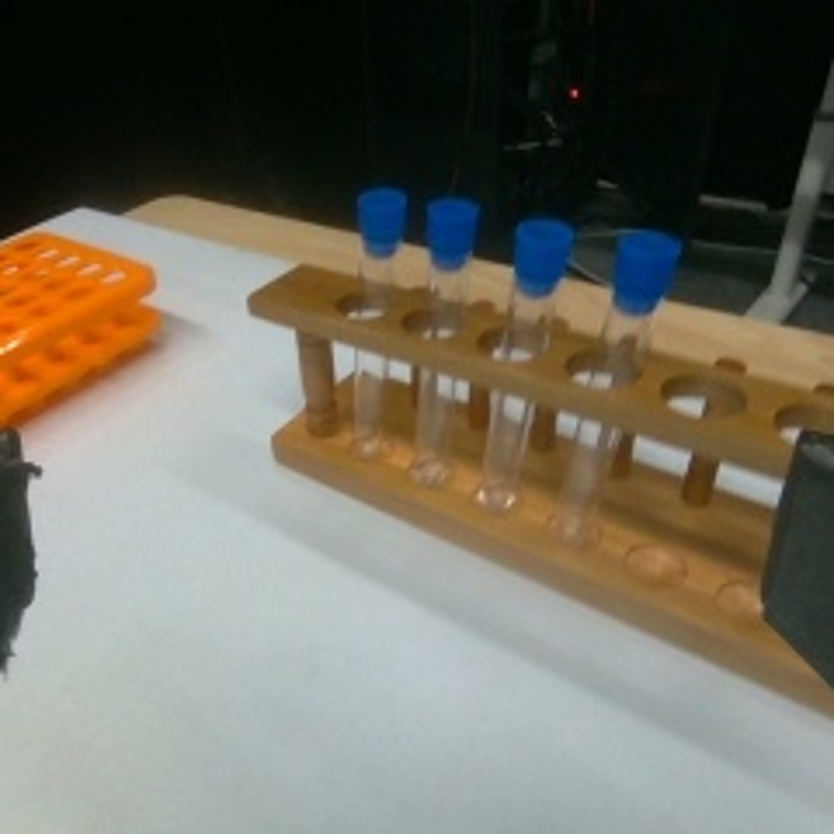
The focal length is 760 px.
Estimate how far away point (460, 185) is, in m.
1.59
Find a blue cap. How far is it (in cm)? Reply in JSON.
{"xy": [648, 251], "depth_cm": 20.5}
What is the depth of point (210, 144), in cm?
161.5
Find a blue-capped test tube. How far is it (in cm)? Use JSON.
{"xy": [450, 210], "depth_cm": 24.4}
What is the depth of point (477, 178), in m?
1.58
